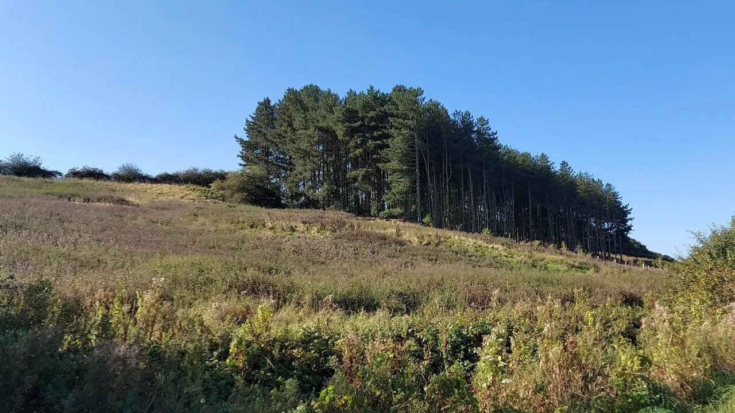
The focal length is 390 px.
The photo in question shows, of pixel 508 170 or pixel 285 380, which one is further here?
pixel 508 170

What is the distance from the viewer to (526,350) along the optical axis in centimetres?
503

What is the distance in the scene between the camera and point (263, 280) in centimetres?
1017

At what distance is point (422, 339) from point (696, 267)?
26.0 ft

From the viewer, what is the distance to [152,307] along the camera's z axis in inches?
222

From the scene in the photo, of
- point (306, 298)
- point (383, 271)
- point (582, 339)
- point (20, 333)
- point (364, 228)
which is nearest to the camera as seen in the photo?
point (20, 333)

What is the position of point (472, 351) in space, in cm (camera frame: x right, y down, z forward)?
(167, 231, 613)

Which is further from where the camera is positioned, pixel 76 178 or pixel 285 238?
pixel 76 178

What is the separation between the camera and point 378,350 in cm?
476

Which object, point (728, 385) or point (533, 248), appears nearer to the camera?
point (728, 385)

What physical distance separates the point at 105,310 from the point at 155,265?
5.45 m

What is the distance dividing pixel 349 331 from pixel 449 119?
4780 centimetres

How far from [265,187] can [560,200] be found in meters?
48.6

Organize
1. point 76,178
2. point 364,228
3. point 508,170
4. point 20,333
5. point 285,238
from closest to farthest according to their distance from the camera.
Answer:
1. point 20,333
2. point 285,238
3. point 364,228
4. point 76,178
5. point 508,170

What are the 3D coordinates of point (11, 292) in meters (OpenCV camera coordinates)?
(-5.18, 1.26, 5.62)

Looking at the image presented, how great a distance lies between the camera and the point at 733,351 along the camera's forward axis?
522cm

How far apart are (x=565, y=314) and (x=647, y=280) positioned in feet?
35.1

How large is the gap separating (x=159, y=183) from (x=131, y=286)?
5005 centimetres

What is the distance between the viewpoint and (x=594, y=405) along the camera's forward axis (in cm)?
403

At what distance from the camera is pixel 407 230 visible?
26859 mm

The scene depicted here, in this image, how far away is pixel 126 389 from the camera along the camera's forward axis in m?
3.40

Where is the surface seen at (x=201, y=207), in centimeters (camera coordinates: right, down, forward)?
(-1242, 6, 2884)

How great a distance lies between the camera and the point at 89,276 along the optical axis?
303 inches
